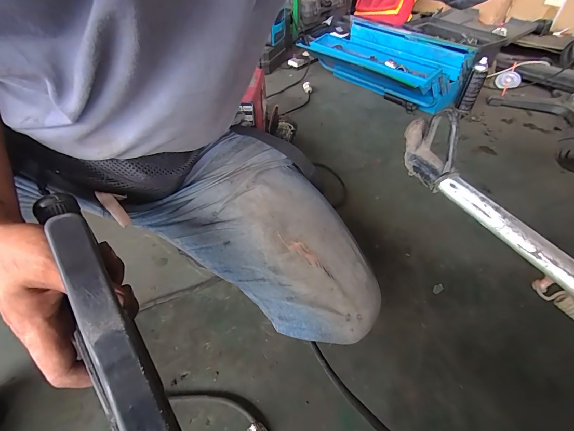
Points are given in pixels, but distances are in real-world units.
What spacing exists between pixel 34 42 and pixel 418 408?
63.5 cm

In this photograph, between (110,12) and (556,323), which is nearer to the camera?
(110,12)

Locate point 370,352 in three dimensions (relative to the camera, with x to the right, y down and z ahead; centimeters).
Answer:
(15.2, 25.0, 55.5)

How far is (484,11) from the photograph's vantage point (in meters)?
1.741

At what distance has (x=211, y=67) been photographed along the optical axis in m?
0.244

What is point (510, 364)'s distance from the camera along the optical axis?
0.519 meters

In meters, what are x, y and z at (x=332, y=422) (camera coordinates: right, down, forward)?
(0.070, 0.319, 0.468)

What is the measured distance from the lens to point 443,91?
1.130 m

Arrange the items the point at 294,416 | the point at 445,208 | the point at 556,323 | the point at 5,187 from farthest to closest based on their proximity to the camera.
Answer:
the point at 445,208 → the point at 556,323 → the point at 294,416 → the point at 5,187

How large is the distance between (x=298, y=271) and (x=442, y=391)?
341mm

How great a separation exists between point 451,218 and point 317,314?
1.835 feet

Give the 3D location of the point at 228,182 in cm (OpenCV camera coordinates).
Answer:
(-7.8, -4.4, 40.3)

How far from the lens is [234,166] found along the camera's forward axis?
0.416 m

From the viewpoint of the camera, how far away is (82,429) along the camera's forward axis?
17.83 inches

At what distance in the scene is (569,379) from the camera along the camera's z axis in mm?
494

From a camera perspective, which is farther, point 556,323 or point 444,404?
point 556,323

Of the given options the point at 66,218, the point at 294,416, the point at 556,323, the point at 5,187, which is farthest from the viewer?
the point at 556,323

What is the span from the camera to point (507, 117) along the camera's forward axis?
46.84 inches

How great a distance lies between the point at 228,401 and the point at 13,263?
39.0 centimetres

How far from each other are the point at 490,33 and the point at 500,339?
162.8 cm

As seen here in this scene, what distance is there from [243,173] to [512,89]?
1549 millimetres

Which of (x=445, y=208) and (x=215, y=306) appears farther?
(x=445, y=208)

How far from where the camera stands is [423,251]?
71.0cm
